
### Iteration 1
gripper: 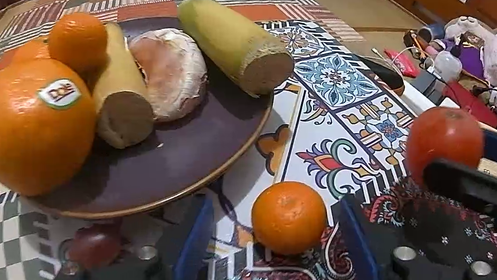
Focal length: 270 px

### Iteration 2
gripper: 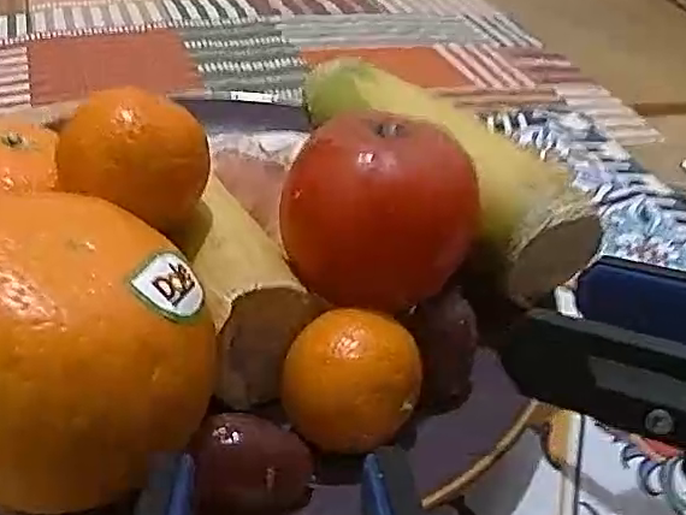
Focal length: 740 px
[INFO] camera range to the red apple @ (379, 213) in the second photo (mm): 162
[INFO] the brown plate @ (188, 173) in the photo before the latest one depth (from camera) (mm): 124
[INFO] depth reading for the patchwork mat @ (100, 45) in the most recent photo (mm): 816
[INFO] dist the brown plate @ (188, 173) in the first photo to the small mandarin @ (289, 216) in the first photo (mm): 52
